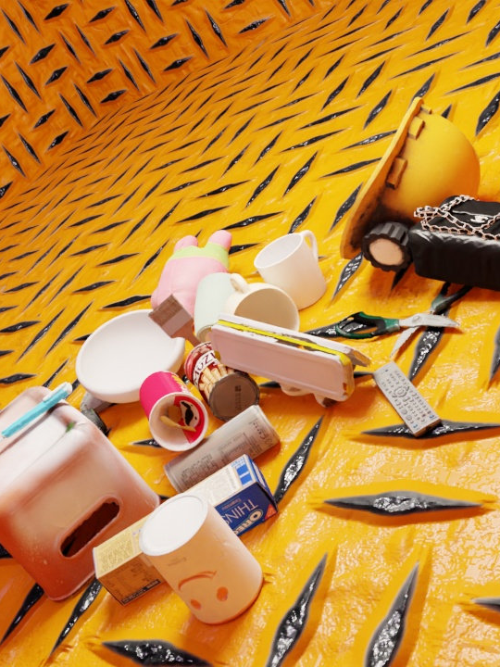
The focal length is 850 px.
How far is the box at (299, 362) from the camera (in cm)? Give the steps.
Endpoints: (209, 337), (353, 377)
True span ≈ 18.1 cm
Apparent span = √((353 − 209)² + (377 − 337)²) = 149 px
Depth = focal length × true span ÷ apparent span = 850 × 18.1 ÷ 149 = 103.3 cm
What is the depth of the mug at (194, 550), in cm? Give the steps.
Endpoints: (157, 507), (244, 611)
True span ≈ 13.3 cm
Apparent span = √((244 − 157)² + (611 − 507)²) = 136 px
Depth = focal length × true span ÷ apparent span = 850 × 13.3 ÷ 136 = 83.1 cm
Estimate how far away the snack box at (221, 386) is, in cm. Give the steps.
Endpoints: (195, 346), (243, 411)
True span ≈ 10.8 cm
Apparent span = √((243 − 195)² + (411 − 346)²) = 81 px
Depth = focal length × true span ÷ apparent span = 850 × 10.8 ÷ 81 = 113.3 cm
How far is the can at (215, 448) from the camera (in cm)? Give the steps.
Endpoints: (172, 485), (269, 421)
True span ≈ 13.9 cm
Apparent span = √((269 − 172)² + (485 − 421)²) = 116 px
Depth = focal length × true span ÷ apparent span = 850 × 13.9 ÷ 116 = 101.9 cm
